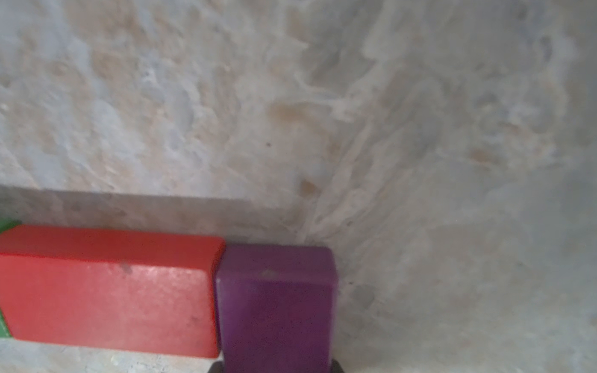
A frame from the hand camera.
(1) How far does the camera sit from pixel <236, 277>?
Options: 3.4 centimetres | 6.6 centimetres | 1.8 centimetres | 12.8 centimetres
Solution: 6.6 centimetres
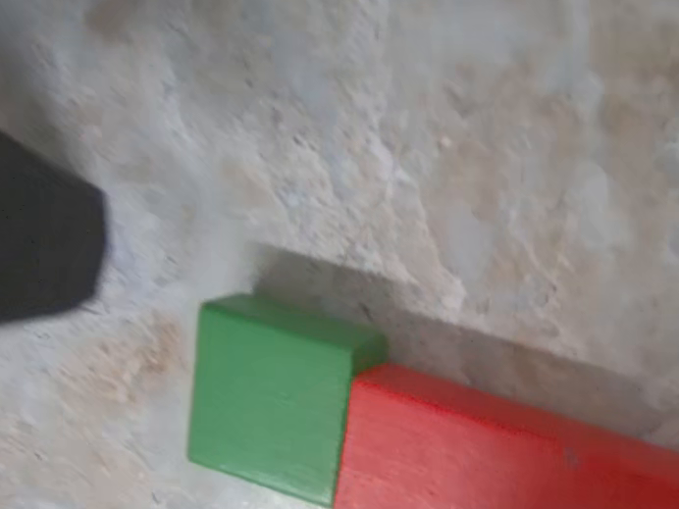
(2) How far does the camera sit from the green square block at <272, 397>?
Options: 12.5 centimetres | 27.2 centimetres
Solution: 12.5 centimetres
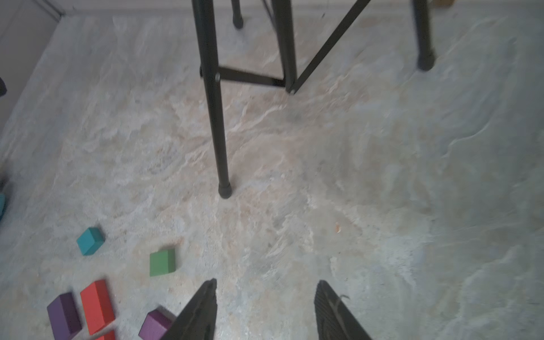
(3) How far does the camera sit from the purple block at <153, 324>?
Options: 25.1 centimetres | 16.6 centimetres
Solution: 25.1 centimetres
